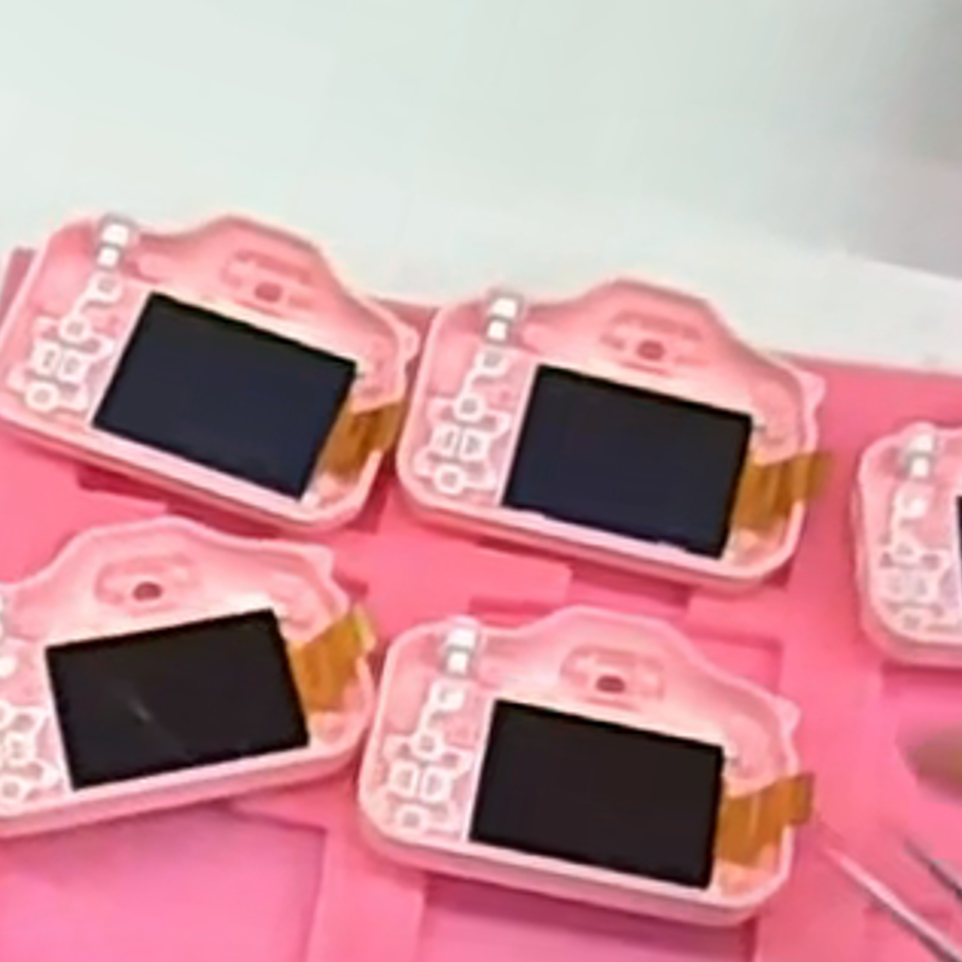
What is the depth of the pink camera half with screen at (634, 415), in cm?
46.1
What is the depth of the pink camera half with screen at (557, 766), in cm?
43.5
